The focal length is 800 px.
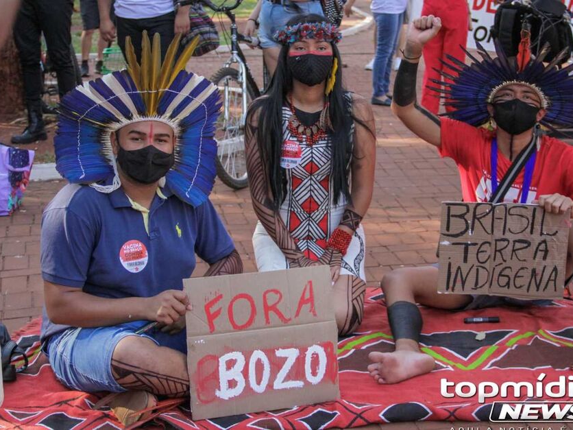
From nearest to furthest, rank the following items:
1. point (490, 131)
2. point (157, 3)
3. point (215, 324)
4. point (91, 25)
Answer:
point (215, 324) < point (490, 131) < point (157, 3) < point (91, 25)

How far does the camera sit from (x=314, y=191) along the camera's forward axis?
3966 mm

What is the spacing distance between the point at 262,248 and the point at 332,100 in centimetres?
82

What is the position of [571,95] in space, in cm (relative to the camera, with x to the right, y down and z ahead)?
(135, -57, 378)

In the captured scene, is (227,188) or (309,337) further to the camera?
(227,188)

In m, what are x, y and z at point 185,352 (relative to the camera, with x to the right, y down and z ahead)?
(-0.42, 0.57, 3.29)

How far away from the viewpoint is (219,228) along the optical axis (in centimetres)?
350

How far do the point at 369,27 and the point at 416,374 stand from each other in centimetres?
1278

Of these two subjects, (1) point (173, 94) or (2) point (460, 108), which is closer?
(1) point (173, 94)

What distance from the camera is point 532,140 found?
381cm

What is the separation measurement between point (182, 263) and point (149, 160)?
451 millimetres

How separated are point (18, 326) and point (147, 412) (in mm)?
1274

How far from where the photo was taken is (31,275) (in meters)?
4.58

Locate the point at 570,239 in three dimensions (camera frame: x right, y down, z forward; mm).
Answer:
(1302, 113, 3648)

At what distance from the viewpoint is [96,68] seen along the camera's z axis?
10.4 metres

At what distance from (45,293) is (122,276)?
293 millimetres

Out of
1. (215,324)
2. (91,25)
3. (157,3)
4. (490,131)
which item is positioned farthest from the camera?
(91,25)

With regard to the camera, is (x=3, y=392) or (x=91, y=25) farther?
(x=91, y=25)

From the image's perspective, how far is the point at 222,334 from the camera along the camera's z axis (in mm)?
3077

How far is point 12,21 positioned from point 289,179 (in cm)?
291

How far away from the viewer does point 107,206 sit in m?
3.12

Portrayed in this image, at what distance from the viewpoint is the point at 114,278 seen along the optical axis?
3.11 m

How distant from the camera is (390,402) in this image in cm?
319
